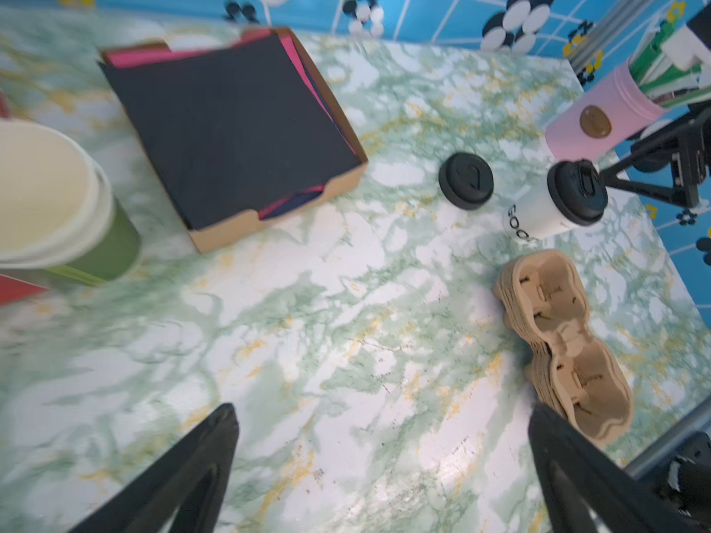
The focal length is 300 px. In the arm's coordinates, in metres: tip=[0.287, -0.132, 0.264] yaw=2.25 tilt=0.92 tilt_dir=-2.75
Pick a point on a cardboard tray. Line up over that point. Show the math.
Cardboard tray: pixel (228, 231)
Where the gripper would land: (295, 394)
Gap right in the image ≈ -0.087 m
Gap up in the image ≈ 0.147 m
Image right, in the arm's axes = (cos(yaw), sin(yaw)) = (cos(2.25), sin(2.25)) = (-0.628, 0.778)
Image up, in the arm's axes = (-sin(yaw), cos(yaw)) = (-0.778, -0.628)
Move = gap right × image right + gap up × image up = -0.087 × (-0.628, 0.778) + 0.147 × (-0.778, -0.628) = (-0.060, -0.160) m
New position = tip + move = (0.287, -0.132) + (-0.060, -0.160) = (0.227, -0.292) m
Length of the move = √((-0.060)² + (-0.160)²) = 0.171 m
Lined up before the move (within 0.02 m)? 0.171 ≥ 0.02, so no
